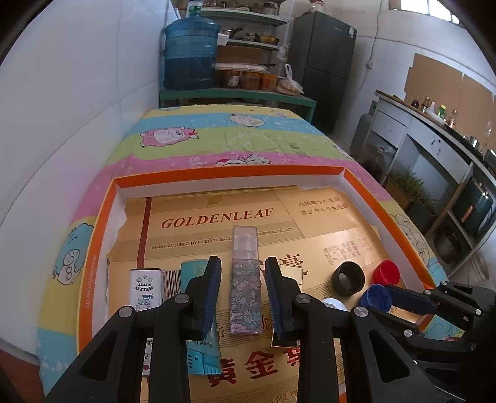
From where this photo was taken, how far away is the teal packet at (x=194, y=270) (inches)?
5.1 in.
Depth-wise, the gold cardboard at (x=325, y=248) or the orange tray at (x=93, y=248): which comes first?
The orange tray.
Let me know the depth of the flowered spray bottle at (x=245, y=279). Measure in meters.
0.123 m.
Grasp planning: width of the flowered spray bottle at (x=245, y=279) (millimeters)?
20 mm.
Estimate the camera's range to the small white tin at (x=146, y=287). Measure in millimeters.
114 mm.
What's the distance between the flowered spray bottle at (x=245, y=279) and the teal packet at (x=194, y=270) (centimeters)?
3.7 cm.
